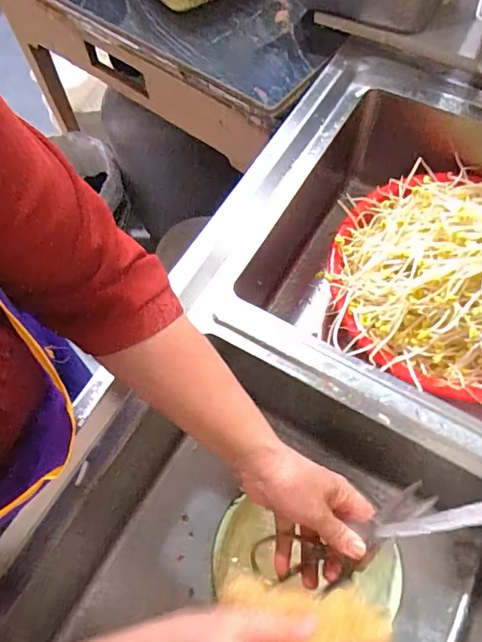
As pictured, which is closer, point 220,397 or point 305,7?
point 220,397

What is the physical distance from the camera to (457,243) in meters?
0.57

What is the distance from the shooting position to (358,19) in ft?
2.33

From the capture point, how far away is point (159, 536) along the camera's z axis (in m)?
0.61

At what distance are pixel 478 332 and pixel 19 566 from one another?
55.7cm

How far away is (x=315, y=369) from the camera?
49.3 cm

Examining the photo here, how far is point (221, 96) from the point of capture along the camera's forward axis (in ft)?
2.42

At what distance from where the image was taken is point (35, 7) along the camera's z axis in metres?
0.94

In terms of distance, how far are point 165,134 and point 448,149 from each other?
0.71 metres

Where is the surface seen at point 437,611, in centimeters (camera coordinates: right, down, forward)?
(23.7, 35.1, 55.7)

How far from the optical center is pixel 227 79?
2.351ft

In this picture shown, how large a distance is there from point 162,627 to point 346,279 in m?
0.46

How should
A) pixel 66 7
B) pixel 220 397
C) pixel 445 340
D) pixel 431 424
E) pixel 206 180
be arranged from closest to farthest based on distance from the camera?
pixel 220 397 → pixel 431 424 → pixel 445 340 → pixel 66 7 → pixel 206 180

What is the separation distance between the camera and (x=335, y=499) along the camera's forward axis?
397 millimetres

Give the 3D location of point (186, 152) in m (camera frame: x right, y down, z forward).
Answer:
(-0.140, -0.433, 1.188)

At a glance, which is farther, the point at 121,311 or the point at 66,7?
the point at 66,7

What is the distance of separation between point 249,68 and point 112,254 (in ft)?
1.72

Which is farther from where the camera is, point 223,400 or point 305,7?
point 305,7

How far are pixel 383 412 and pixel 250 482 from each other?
0.548ft

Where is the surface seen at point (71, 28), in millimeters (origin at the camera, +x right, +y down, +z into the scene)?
(-341, -588, 929)

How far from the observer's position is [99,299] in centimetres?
34.9

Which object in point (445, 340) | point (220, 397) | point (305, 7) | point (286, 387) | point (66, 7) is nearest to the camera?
point (220, 397)

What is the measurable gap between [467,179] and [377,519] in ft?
1.70
